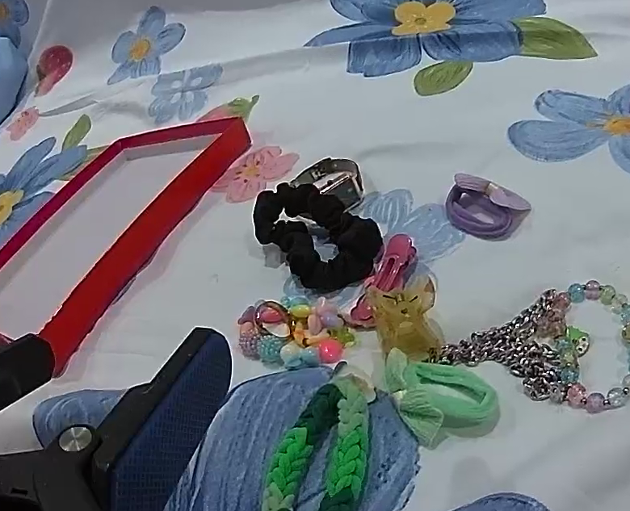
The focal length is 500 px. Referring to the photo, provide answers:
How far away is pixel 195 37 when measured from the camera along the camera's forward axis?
65.4 centimetres

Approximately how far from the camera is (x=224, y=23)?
643 millimetres

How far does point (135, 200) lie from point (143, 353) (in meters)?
0.22

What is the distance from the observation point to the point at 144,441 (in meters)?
0.08

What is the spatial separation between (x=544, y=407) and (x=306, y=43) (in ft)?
1.72

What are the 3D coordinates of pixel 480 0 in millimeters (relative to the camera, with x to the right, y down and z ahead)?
(187, -303, 511)

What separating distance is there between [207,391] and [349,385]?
0.12 metres

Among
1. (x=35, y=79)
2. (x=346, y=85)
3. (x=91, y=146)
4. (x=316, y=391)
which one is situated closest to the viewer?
(x=316, y=391)

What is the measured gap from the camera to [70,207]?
1.672 feet

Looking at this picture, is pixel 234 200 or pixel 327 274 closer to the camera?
pixel 327 274

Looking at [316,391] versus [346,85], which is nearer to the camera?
[316,391]

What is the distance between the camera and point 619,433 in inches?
6.24

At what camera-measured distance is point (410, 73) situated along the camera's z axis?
45.1 cm

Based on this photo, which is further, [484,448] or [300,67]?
[300,67]

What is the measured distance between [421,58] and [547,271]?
0.31m

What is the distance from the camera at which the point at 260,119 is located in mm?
488

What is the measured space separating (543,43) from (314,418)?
43.0cm

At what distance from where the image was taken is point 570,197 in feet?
0.88

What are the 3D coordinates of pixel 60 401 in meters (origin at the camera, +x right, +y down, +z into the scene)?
(-0.144, 0.083, 0.243)

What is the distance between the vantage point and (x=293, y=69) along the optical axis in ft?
1.77

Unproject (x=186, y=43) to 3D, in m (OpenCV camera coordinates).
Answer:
(-0.197, -0.293, 0.656)

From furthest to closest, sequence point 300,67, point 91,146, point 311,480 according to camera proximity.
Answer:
point 91,146 > point 300,67 > point 311,480

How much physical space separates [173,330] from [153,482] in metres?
0.23
